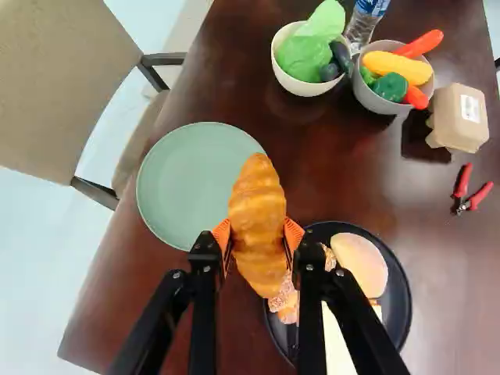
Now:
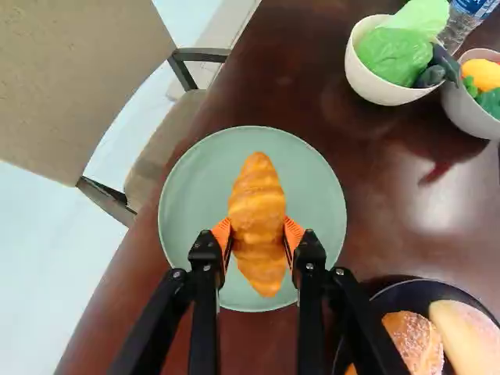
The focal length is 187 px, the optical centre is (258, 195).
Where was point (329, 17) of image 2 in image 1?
[265, 22]
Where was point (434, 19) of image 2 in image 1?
[332, 25]
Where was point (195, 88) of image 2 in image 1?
[167, 89]
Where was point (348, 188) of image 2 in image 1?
[279, 162]
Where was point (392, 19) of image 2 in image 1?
[303, 26]
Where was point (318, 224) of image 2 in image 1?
hidden
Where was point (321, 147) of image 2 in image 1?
[259, 133]
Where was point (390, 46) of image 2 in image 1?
[296, 52]
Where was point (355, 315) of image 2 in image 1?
on the gripper
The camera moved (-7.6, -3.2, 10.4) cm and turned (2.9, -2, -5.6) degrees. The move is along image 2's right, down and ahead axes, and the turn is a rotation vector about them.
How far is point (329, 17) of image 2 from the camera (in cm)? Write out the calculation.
Match in image 1: (265, 22)
Lens distortion: small
With the camera's turn undone = (265, 22) rotated by (-2.9, 2, 5.6) degrees = (287, 40)
Parallax in x = 287 − 329 = -42 px
Pixels from centre = 287 − 258 = 29 px
Depth = (focal length × move right − pixels from centre × move ahead) ÷ parallax = (187 × (-7.6) − 29 × 10.4) ÷ (-42) = (-1421.2 − 301.6) ÷ (-42) = -1722.8 ÷ (-42) = 41.0 cm
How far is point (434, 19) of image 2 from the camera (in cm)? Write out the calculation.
Match in image 1: (332, 25)
Lens distortion: too large to triangulate
Depth ≈ 26.6 cm
